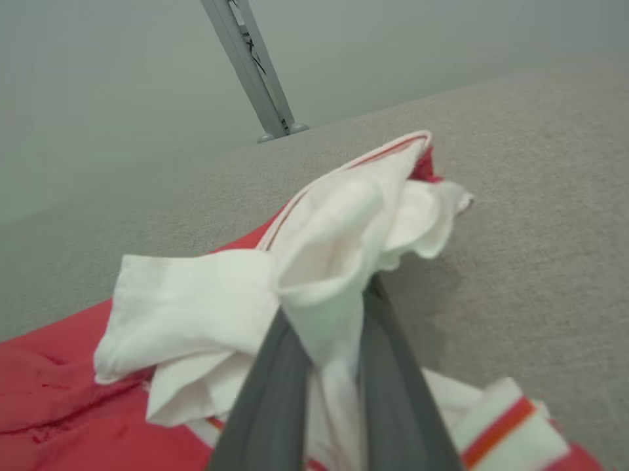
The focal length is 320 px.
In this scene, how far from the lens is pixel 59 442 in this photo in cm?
15.1

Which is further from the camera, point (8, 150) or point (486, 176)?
point (8, 150)

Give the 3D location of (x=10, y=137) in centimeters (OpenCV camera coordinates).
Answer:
(-61.9, -20.0, 67.2)

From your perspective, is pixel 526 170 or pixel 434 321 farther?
pixel 526 170

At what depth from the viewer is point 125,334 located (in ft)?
0.39

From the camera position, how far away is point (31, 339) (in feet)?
0.65

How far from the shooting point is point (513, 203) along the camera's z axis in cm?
17.4

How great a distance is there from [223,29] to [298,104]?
0.555 feet

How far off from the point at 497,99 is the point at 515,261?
0.18 meters

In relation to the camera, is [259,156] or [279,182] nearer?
[279,182]

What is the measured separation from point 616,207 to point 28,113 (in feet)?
2.90

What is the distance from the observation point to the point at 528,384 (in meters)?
0.12

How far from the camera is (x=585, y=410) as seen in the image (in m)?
0.10

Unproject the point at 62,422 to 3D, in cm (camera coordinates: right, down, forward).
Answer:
(-12.3, 9.2, 16.0)

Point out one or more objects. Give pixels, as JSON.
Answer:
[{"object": "bunched white fabric", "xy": [341, 229]}]

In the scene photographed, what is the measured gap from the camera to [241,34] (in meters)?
0.53

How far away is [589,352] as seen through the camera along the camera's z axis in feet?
0.38

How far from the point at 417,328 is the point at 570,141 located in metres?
0.17
